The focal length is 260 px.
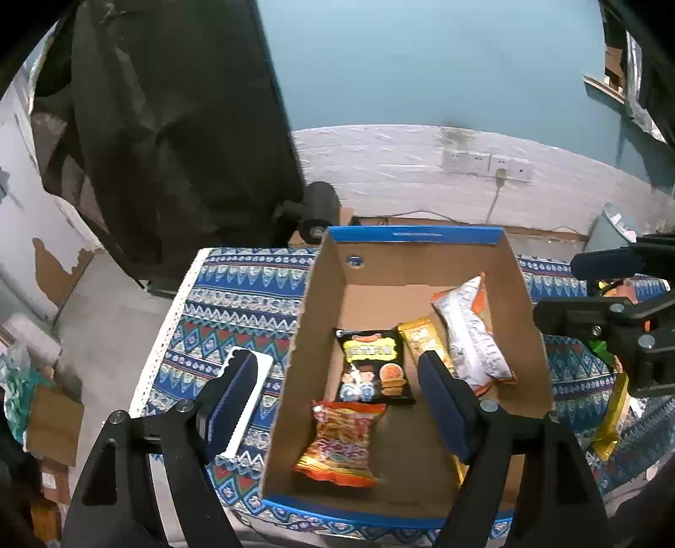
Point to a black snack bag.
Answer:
(373, 364)

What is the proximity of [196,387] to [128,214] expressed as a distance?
41.6 centimetres

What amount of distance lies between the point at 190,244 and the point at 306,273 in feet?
1.051

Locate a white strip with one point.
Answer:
(249,404)

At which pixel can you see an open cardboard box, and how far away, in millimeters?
(320, 295), 294 millimeters

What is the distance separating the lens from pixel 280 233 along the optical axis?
2.654ft

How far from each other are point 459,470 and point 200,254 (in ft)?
1.865

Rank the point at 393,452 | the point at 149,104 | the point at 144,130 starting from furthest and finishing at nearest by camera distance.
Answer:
1. the point at 144,130
2. the point at 149,104
3. the point at 393,452

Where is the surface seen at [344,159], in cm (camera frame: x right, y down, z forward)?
(3.0, -43.3, 82.6)

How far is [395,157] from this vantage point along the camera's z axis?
30.81 inches

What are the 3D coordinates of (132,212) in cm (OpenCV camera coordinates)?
(-45.0, -15.8, 42.7)

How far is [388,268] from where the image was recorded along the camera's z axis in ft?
1.168

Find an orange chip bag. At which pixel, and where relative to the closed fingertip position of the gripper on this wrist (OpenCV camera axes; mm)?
[341,442], offset (6, 114, 81)

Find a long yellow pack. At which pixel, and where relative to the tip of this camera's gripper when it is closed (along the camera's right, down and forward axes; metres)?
(422,337), offset (0.102, 0.028, 0.159)

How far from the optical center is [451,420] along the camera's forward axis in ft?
0.236

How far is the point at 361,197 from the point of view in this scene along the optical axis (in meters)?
0.939

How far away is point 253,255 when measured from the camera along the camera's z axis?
44.5 cm

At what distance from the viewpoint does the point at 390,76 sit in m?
0.560

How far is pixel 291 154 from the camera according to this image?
30.84 inches

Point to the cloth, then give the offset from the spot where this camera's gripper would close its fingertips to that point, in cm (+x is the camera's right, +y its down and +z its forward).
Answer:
(236, 295), offset (-16.6, -1.6, 28.3)

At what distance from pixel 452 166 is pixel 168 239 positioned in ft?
2.876

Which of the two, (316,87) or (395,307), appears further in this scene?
(316,87)

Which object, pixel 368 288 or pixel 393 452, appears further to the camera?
pixel 368 288
